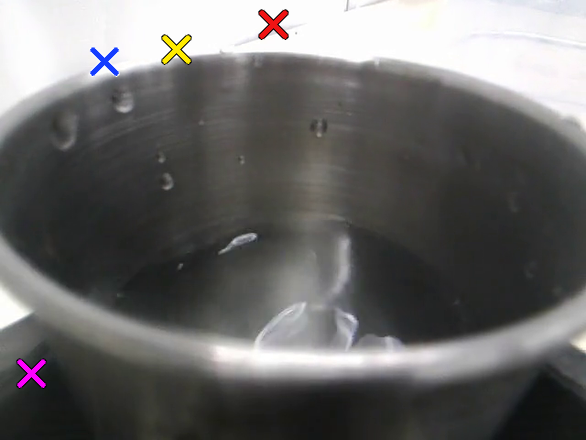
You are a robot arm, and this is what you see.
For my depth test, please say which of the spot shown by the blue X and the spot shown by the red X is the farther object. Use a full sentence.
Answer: Looking at the spot shown by the blue X and the spot shown by the red X, the one further back is the spot shown by the red X.
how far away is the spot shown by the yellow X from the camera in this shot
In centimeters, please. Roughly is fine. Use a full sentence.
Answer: From where the picture was taken, the spot shown by the yellow X is about 52cm away.
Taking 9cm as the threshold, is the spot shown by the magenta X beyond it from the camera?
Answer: Nope.
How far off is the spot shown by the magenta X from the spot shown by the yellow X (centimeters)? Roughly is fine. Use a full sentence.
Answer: The segment joining the spot shown by the yellow X and the spot shown by the magenta X has a length of 50cm.
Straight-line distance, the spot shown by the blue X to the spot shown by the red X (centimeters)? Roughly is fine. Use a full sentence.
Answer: Measured point to point, the spot shown by the blue X and the spot shown by the red X are 27cm apart.
